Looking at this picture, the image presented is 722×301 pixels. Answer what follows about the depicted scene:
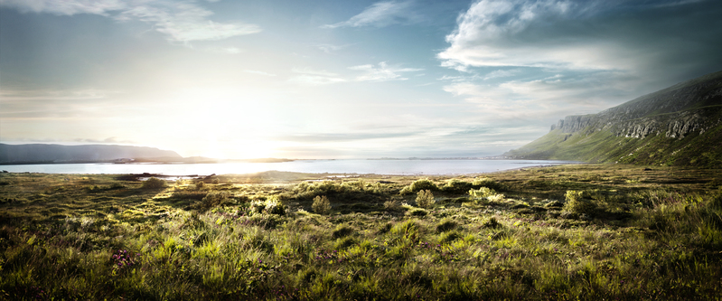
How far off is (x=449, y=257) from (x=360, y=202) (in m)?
16.4

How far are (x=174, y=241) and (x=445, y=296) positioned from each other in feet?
18.9

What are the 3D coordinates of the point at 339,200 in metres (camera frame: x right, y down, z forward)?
(-2.02, 4.64, 23.72)

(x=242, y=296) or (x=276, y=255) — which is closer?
(x=242, y=296)

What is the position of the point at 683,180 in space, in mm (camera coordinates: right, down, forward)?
(34788, 3216, 27406)

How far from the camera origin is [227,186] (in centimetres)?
4284

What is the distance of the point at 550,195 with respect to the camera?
2094 centimetres

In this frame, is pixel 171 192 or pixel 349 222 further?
pixel 171 192

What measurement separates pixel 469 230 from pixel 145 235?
1023 centimetres

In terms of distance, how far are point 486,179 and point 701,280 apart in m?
26.7

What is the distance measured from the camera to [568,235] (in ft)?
25.3

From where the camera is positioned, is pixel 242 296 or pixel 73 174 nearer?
pixel 242 296

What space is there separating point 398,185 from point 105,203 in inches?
1246

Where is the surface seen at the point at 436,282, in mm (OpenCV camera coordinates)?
(1274, 2214, 4266)

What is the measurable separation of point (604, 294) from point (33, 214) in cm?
2619

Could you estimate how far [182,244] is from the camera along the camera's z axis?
587 centimetres

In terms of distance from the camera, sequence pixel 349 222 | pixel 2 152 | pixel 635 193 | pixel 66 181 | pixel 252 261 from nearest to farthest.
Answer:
1. pixel 252 261
2. pixel 349 222
3. pixel 635 193
4. pixel 2 152
5. pixel 66 181

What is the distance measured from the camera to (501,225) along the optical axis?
367 inches

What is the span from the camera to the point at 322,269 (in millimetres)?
4754

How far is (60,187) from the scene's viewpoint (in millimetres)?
34969

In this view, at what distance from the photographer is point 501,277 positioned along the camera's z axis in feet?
14.6

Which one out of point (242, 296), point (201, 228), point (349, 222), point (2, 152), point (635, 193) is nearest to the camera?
point (242, 296)

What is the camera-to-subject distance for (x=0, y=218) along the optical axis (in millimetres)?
10836
